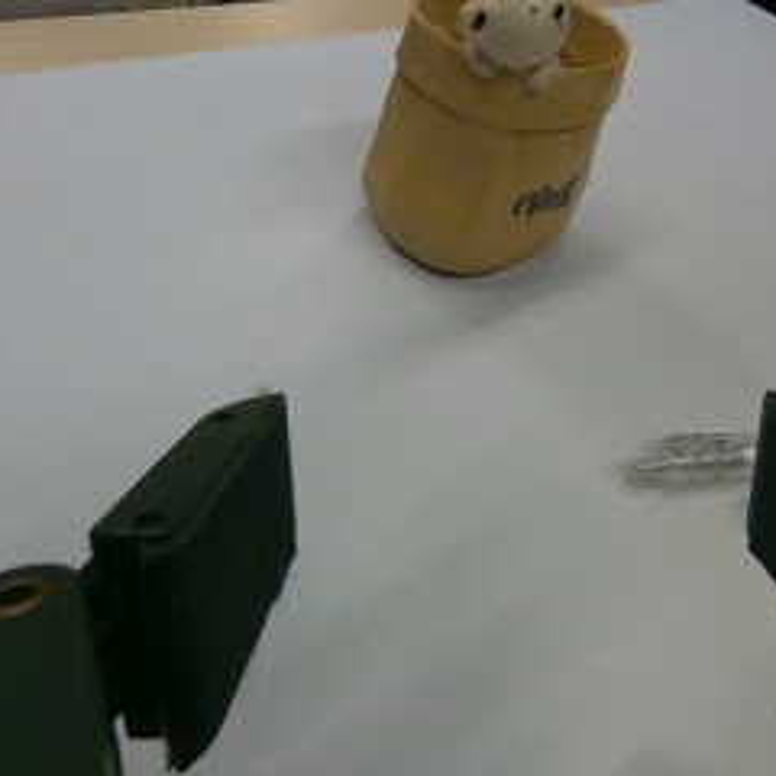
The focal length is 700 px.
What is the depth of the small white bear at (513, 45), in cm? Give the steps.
Real size: about 2.6 cm
Endpoints: (467, 45), (560, 45)
Size in the image = 560 - 467 = 93 px
Depth = focal length * real size / size in the image = 700 * 2.6 / 93 = 19.6 cm
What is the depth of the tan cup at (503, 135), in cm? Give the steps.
Real size: about 7.2 cm
Endpoints: (386, 102), (589, 159)
Size in the image = sqrt((589 - 386)^2 + (159 - 102)^2) = 211 px
Depth = focal length * real size / size in the image = 700 * 7.2 / 211 = 23.9 cm
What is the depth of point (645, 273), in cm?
28.5
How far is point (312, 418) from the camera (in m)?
0.205
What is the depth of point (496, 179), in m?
0.228
